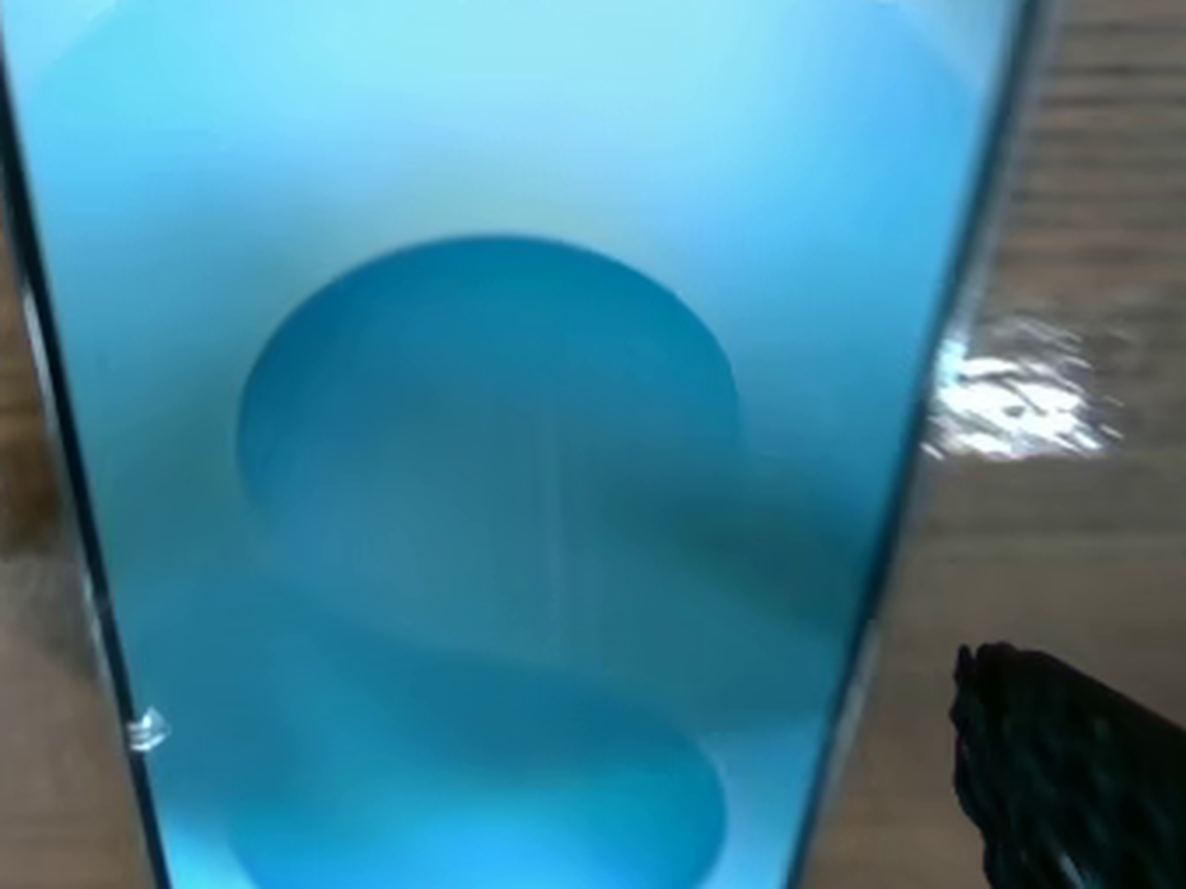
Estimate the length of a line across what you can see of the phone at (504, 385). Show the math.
Actual span ≈ 7.2 cm
Opposite edges: (43, 385), (928, 385)
Span in pixels = 928 − 43 = 885 px
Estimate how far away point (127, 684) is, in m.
0.108
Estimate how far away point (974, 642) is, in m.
0.117
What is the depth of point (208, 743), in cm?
11.1
